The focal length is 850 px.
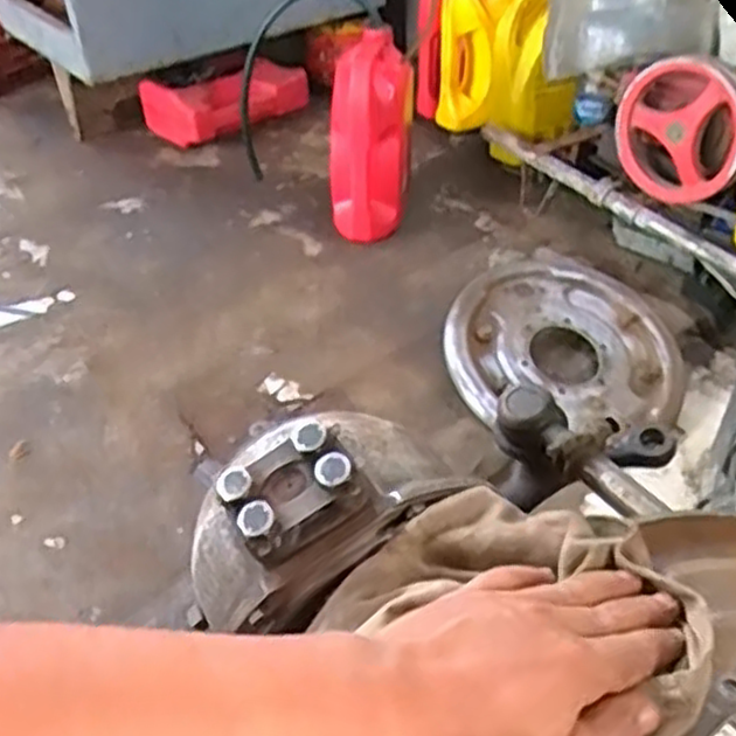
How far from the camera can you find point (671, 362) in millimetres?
1037

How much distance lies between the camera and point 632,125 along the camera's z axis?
110.2cm

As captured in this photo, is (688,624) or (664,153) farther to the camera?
(664,153)

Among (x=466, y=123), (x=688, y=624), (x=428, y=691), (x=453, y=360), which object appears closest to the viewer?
(x=428, y=691)

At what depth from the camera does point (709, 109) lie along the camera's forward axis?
3.312ft

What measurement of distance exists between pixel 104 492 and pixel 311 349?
0.322 meters

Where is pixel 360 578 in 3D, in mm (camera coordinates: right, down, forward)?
(-4, 106, 429)

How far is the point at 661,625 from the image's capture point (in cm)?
39.1

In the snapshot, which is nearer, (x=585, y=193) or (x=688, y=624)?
(x=688, y=624)

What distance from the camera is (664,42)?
109.7 centimetres

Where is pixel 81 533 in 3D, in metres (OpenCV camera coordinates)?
(-0.302, 0.174, 0.897)

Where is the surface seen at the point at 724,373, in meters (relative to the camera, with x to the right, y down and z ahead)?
(0.459, 0.007, 1.095)

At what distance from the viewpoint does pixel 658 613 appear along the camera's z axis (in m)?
0.391

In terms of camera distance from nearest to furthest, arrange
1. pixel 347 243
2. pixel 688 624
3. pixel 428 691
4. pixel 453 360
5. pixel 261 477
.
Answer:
pixel 428 691 → pixel 688 624 → pixel 261 477 → pixel 453 360 → pixel 347 243

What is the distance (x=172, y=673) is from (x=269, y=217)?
112.5 cm

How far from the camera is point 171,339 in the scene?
3.729ft

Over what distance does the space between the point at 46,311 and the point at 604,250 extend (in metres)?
0.806

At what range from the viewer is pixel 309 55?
1.527 m

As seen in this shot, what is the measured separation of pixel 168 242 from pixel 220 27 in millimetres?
362

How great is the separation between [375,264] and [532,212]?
25.6 cm

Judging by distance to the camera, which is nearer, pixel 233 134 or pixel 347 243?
pixel 347 243

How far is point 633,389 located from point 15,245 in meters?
0.931

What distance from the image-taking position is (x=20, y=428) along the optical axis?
99.8cm
